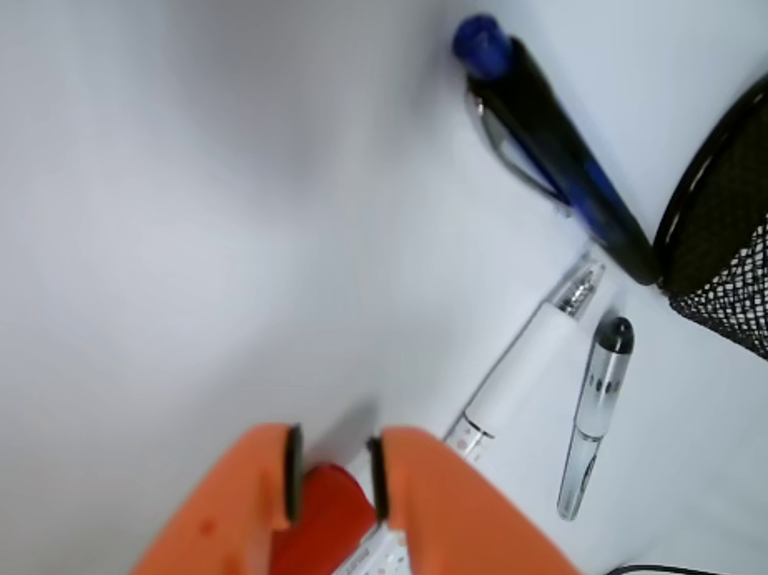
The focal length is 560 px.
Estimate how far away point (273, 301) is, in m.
0.095
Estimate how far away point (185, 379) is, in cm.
9.2
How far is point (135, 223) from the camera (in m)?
0.074
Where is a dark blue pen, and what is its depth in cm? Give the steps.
Position in the image: (552, 158)
Endpoints: (519, 176), (581, 137)
Size in the image = √((581 - 519)² + (176 - 137)²) = 73 px
Real size ≈ 1.5 cm
Depth = focal length × real size / size in the image = 560 × 1.5 / 73 = 11.5 cm
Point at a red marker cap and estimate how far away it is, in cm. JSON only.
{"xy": [313, 547], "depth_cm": 11.4}
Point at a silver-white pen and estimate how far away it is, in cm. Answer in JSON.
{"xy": [594, 414], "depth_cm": 20.4}
